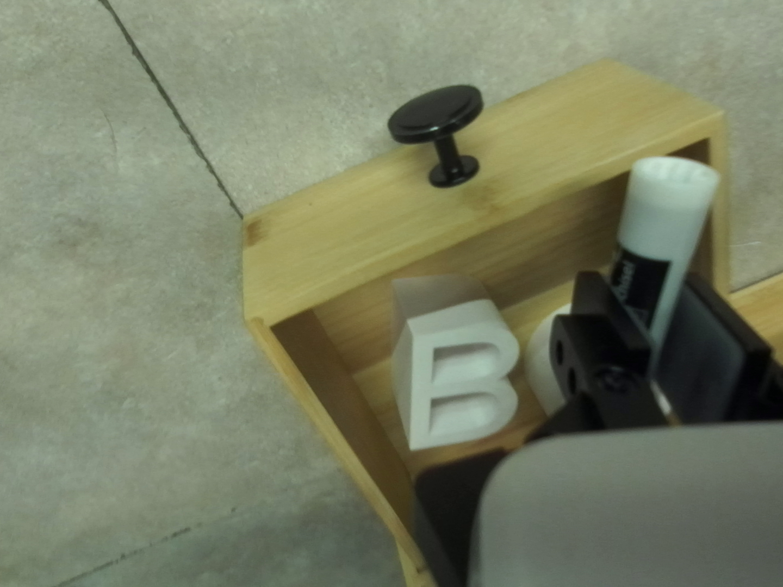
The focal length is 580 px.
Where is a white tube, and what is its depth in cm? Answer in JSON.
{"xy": [675, 182], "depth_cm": 12.7}
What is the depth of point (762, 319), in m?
0.30
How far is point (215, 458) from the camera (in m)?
0.30
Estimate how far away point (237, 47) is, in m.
0.19
